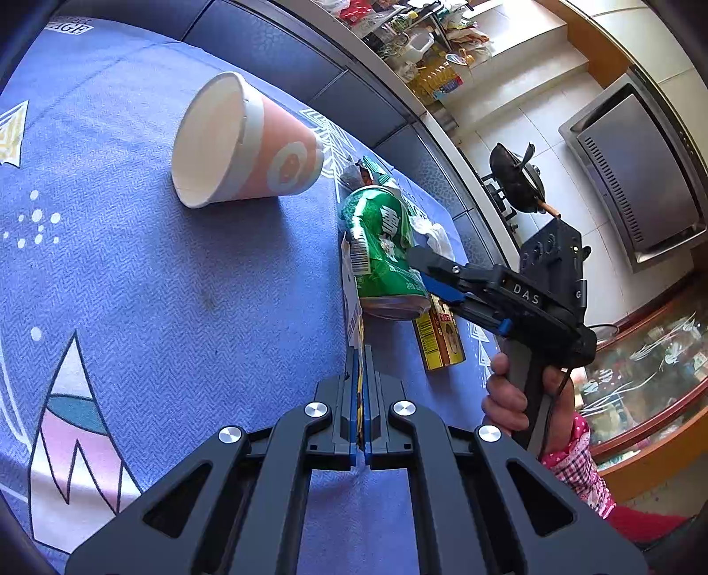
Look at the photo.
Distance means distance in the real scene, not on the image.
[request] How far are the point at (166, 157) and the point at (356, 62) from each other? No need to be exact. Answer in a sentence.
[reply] distance from the point at (166, 157) to the point at (356, 62) is roughly 24 in
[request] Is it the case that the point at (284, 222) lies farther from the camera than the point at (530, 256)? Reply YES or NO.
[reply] NO
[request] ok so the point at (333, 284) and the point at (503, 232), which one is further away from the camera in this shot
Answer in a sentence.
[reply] From the camera's viewpoint, the farther of the point at (333, 284) and the point at (503, 232) is the point at (503, 232).
